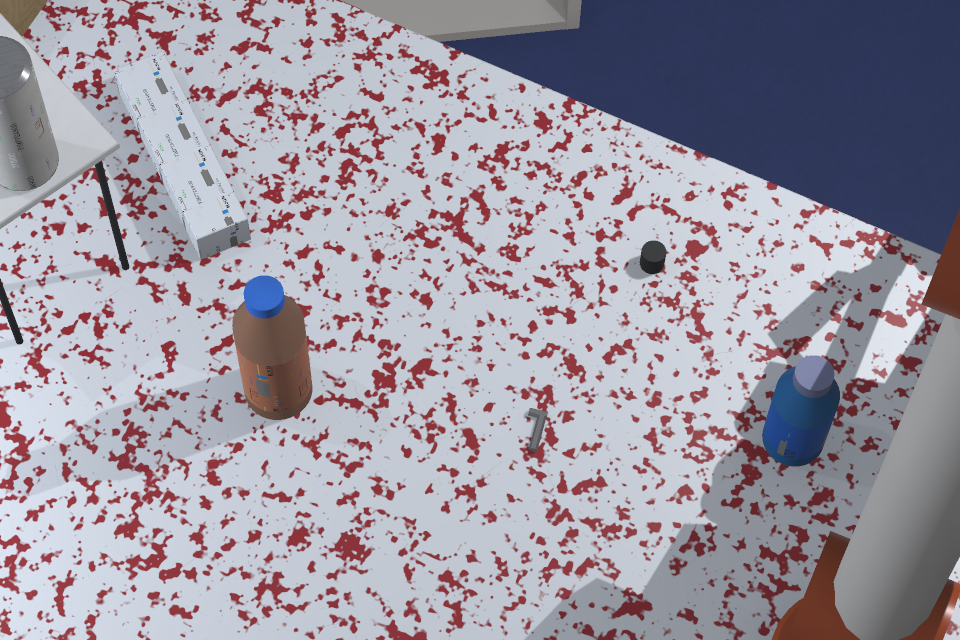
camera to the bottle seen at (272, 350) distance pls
About 1.73 m from the camera.
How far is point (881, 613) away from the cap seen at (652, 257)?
About 0.44 m, straight-line.
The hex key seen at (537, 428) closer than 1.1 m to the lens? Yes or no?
no
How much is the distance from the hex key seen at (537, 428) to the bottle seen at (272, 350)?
~0.24 m
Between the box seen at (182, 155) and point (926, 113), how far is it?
approx 1.32 m
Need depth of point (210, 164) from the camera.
Estimated at 1.90 m.
